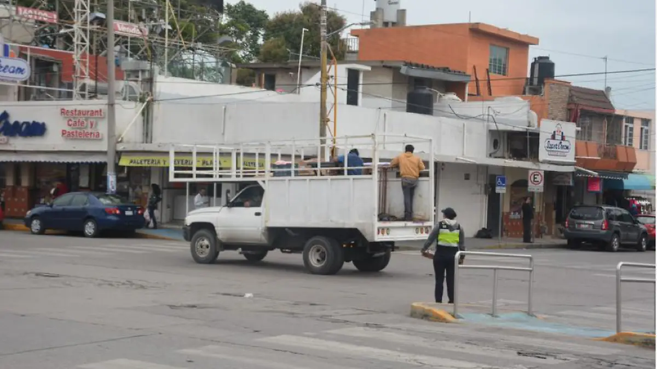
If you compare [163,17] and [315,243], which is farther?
[163,17]

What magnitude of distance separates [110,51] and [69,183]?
8633 mm

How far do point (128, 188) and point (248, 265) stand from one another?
52.6 feet

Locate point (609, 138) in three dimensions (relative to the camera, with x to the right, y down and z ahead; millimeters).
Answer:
(15209, -2458, 47312)

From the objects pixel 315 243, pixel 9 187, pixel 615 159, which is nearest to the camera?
pixel 315 243

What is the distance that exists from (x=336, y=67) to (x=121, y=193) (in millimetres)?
10429

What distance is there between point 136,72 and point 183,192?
23.5 ft

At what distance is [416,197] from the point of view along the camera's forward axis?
62.7 feet

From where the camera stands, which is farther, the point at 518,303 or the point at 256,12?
the point at 256,12

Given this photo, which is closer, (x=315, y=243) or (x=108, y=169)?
(x=315, y=243)

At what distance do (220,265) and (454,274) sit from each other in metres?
9.15

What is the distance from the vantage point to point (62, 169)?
123 feet

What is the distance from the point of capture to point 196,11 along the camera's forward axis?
197 ft

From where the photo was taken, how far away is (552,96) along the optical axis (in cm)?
4281

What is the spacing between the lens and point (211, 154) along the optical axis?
32.2 metres

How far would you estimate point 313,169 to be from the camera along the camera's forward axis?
19.2m

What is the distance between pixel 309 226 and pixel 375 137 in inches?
99.8

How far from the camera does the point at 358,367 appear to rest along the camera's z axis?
9031 millimetres

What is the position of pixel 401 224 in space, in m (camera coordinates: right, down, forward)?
(1.55, 0.85, 18.59)

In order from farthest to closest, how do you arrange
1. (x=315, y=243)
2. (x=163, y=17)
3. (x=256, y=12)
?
1. (x=256, y=12)
2. (x=163, y=17)
3. (x=315, y=243)

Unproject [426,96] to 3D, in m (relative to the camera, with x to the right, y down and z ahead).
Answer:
(4.42, -3.94, 39.38)

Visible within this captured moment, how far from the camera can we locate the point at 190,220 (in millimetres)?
21219

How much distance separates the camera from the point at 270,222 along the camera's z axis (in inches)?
774
